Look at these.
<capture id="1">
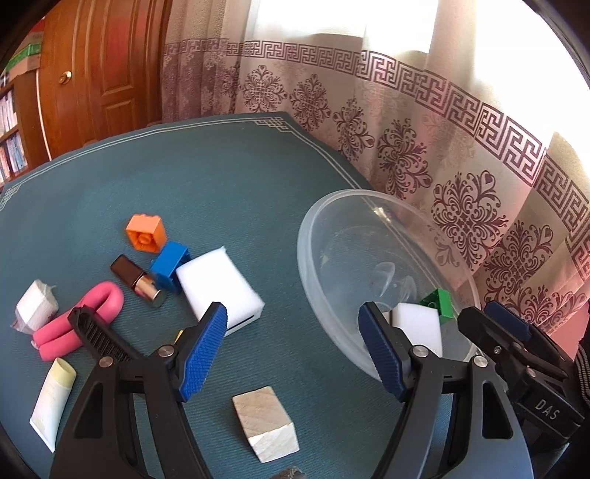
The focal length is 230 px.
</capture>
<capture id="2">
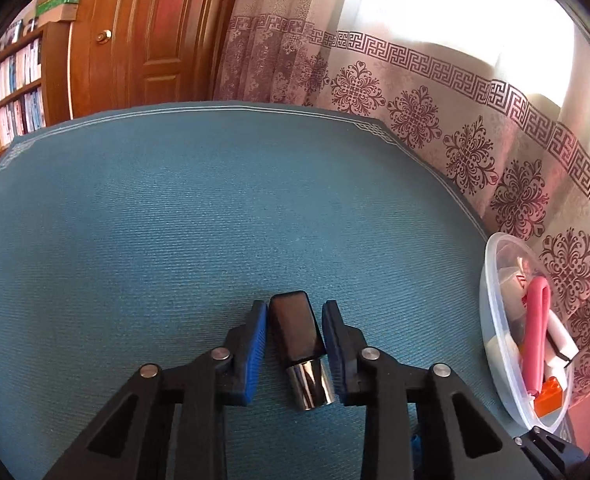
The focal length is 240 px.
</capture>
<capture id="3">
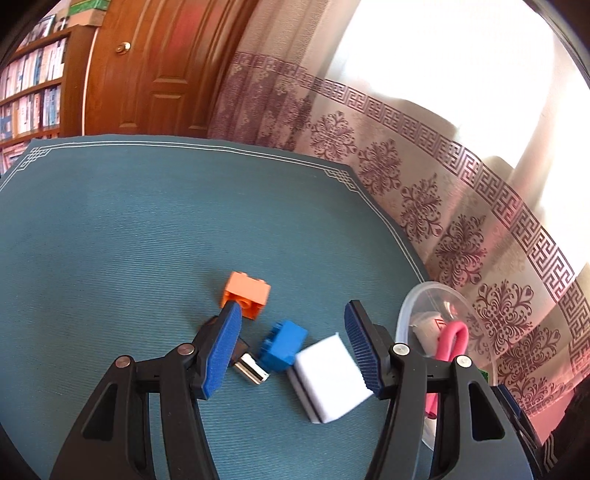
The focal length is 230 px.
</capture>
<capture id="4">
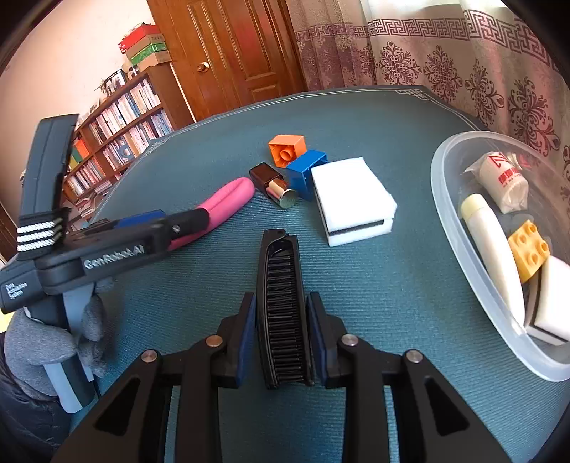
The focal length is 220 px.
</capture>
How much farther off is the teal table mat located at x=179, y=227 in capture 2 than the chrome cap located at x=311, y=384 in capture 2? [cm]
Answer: Approximately 5.7 cm.
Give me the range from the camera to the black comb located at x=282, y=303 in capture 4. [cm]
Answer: Approximately 11.5 cm.
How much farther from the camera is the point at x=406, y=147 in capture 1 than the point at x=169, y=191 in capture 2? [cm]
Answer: 7.9 cm.
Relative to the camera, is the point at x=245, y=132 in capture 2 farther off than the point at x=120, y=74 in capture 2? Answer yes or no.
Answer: No.
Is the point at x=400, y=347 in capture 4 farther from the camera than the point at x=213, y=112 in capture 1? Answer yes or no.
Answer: No.
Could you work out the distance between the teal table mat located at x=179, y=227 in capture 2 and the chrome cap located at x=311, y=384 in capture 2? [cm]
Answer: Approximately 12.5 cm.
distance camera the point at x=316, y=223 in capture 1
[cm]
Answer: Approximately 20.7 cm.
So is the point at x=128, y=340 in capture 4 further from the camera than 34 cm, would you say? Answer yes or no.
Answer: No.
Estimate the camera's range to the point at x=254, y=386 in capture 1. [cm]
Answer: Approximately 14.1 cm.
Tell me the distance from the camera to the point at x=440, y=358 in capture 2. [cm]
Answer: Approximately 12.6 cm.
